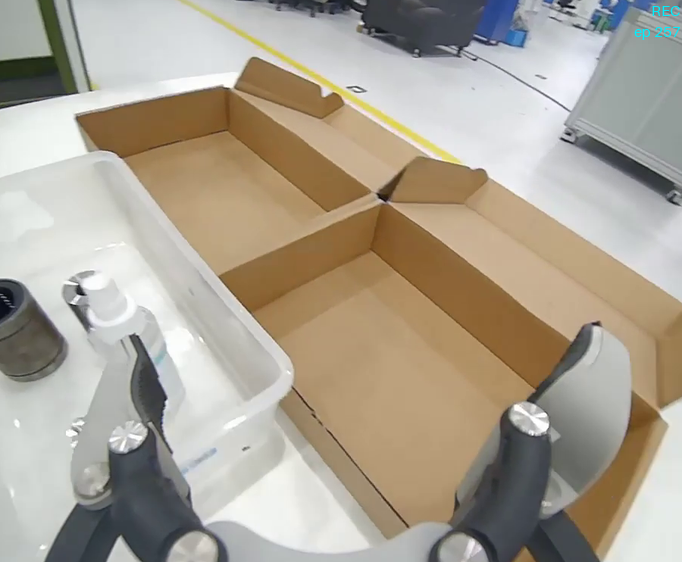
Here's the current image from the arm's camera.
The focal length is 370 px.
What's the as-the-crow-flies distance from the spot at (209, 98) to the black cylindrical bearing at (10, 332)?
41.9 cm.
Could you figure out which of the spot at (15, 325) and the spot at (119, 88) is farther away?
The spot at (119, 88).
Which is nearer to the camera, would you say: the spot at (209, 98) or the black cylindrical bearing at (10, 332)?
The black cylindrical bearing at (10, 332).
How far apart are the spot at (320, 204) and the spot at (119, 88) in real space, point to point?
45.3 cm.
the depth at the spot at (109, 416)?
8.8 cm.
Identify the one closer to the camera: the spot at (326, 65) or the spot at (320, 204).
The spot at (320, 204).
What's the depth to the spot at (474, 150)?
211.4 cm.
